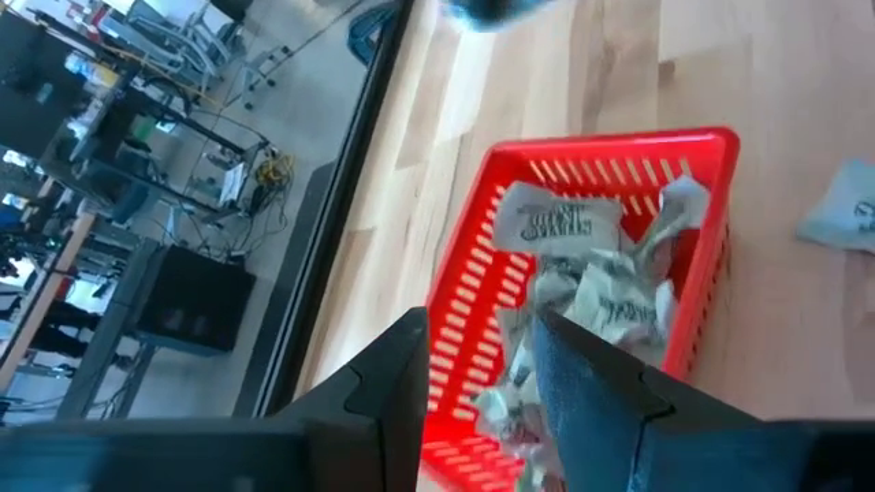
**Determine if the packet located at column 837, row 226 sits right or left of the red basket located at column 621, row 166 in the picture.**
right

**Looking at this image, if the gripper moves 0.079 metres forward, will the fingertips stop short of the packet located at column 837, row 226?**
nope

